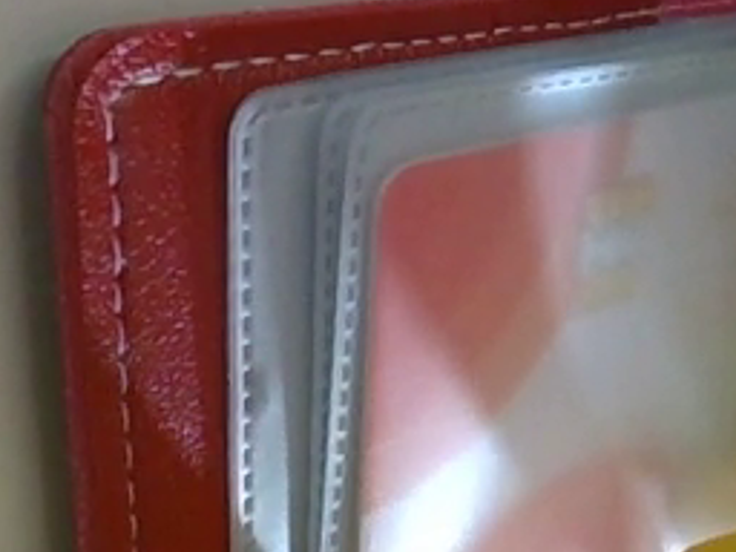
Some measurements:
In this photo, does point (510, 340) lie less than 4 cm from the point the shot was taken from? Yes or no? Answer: No
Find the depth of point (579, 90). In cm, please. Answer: About 9.2 cm.
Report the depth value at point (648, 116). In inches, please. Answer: 3.9 in from the camera.
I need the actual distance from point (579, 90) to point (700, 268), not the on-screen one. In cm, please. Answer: That's roughly 2.7 cm.
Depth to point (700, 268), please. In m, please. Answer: Roughly 0.109 m.
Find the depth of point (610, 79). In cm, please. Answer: That's 9.4 cm.
